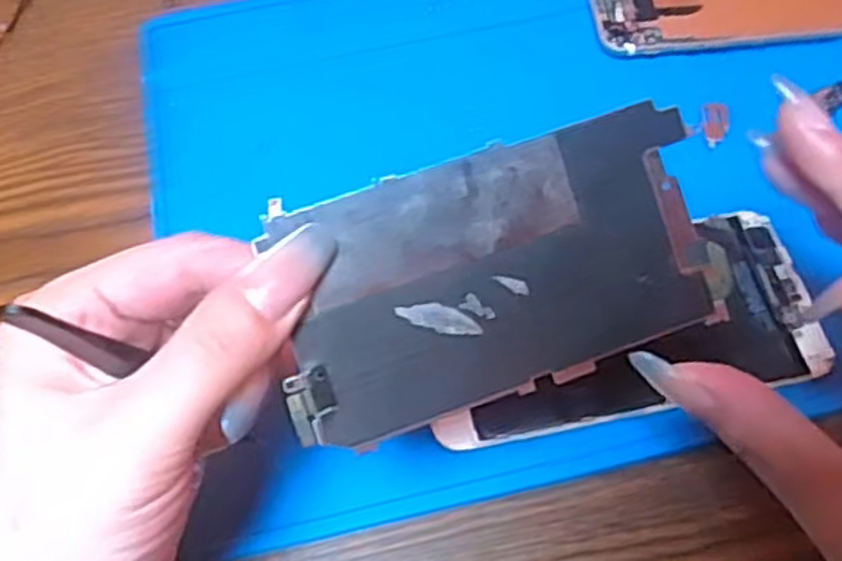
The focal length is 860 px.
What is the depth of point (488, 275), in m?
0.209
